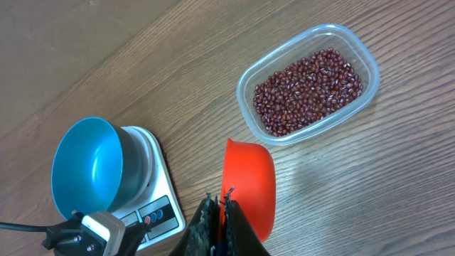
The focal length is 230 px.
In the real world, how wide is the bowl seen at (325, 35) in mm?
~157 millimeters
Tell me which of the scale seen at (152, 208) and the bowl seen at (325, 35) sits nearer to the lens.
The bowl
